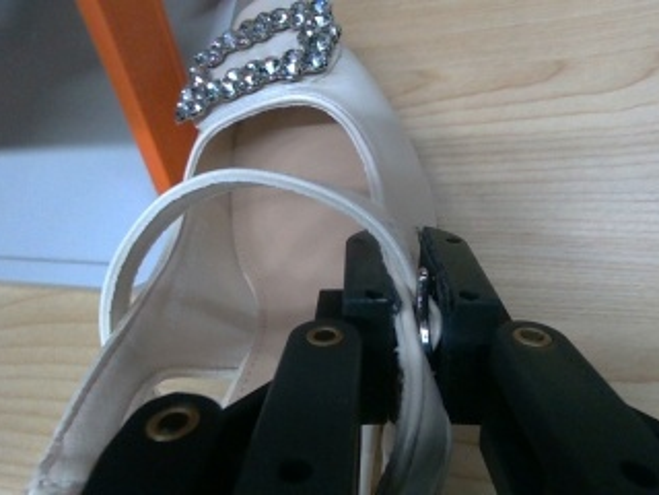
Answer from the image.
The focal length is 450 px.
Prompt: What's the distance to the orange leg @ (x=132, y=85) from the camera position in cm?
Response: 15.2 centimetres.

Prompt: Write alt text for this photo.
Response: A black gripper holds the strap of a pale shoe with a sparkling ornament on a wooden surface.

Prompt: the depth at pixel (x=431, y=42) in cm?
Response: 18.0 centimetres.

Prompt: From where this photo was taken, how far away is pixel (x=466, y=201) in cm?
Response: 15.7 centimetres.

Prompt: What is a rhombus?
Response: A rhombus is a four-sided flat shape whose sides are all the same length.

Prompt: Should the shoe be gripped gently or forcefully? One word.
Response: Gently

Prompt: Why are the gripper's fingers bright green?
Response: They're actually black.

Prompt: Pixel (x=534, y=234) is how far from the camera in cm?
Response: 14.6 centimetres.

